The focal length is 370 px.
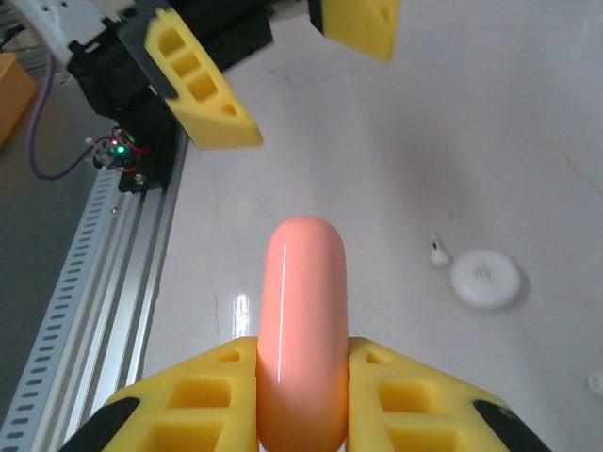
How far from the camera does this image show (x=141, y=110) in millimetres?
458

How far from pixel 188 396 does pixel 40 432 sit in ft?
1.161

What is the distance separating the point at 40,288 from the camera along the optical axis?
1.380ft

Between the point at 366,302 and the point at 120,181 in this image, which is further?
the point at 120,181

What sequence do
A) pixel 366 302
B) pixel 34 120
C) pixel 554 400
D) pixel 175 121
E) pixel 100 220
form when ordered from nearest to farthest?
1. pixel 554 400
2. pixel 366 302
3. pixel 34 120
4. pixel 100 220
5. pixel 175 121

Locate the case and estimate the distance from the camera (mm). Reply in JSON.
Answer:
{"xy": [304, 312], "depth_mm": 80}

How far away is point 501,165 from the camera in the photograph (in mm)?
356

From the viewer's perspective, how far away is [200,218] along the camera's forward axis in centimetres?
41.7

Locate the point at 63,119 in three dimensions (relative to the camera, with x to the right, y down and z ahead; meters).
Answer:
(-0.405, -0.183, 0.628)

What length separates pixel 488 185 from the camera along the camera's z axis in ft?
1.139

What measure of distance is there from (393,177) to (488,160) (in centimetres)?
9.3

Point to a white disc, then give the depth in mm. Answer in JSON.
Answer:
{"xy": [484, 279], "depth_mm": 277}

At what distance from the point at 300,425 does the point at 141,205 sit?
1.458ft

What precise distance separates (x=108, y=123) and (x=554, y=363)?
63.5 centimetres

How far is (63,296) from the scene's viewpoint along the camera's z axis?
1.327 ft

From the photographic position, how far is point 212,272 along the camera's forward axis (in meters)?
0.371

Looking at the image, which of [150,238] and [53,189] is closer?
[150,238]

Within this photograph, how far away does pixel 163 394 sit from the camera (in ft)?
0.219

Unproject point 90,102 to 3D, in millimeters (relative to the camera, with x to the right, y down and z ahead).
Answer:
(-235, -139, 413)
